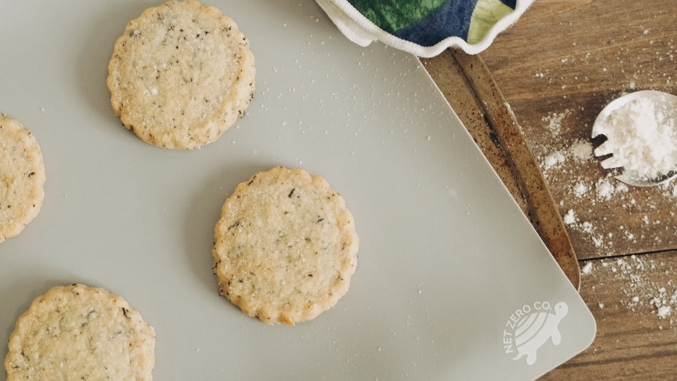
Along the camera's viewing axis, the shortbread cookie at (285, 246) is 32.6 centimetres out.
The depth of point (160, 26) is 33.1 centimetres.
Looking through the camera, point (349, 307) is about 33.4 centimetres away.
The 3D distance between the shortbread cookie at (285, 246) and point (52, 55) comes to 12.5 centimetres.
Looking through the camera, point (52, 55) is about 33.5 centimetres away.
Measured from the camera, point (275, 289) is 32.6 centimetres away.
